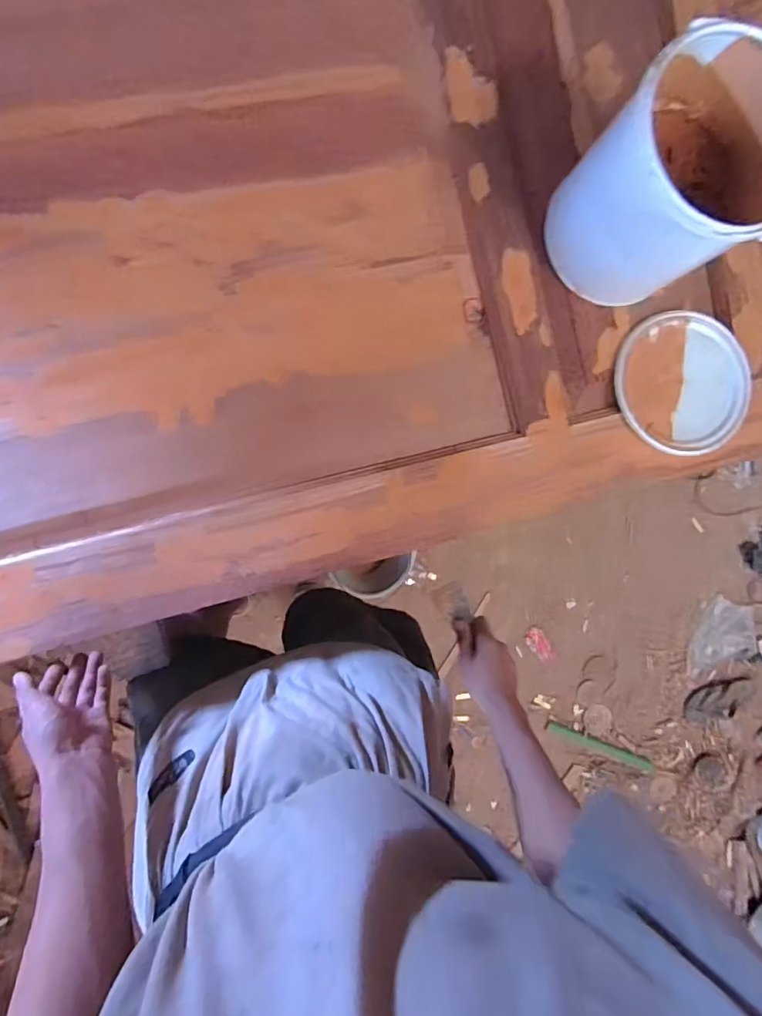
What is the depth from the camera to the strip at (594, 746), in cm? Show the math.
Edge pixels: (545, 725), (654, 769)
Physical size across the line of sight ≈ 37.3 cm
Apparent size = sqrt((654 - 545)^2 + (769 - 725)^2) = 118 px
Focal length ≈ 510 px
Depth = focal length * physical size / apparent size = 510 * 37.3 / 118 = 161.2 cm
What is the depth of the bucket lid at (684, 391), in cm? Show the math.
Edge pixels: (683, 310), (683, 457)
Physical size across the line of sight ≈ 18.4 cm
Apparent size = 457 - 310 = 147 px
Depth = focal length * physical size / apparent size = 510 * 18.4 / 147 = 63.8 cm
